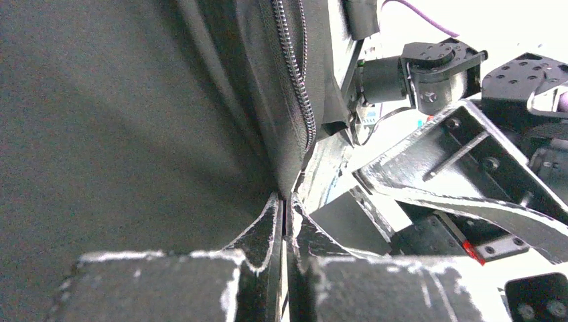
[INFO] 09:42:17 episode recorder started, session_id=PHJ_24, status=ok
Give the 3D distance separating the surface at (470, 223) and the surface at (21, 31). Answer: Around 0.267 m.
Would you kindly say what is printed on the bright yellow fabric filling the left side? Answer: The fabric is black, not yellow, with no visible print.
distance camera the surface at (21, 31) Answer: The camera is 0.110 m from the surface at (21, 31).
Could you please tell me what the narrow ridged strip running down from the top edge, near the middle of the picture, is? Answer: It is a zipper.
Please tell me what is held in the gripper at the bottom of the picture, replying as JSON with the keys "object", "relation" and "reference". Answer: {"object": "fabric", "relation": "in", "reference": "gripper"}
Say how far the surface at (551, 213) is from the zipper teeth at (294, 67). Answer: Roughly 0.151 m in a straight line.
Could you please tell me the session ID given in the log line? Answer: PHJ_24
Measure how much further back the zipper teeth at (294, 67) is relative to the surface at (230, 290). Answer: Roughly 0.114 m.
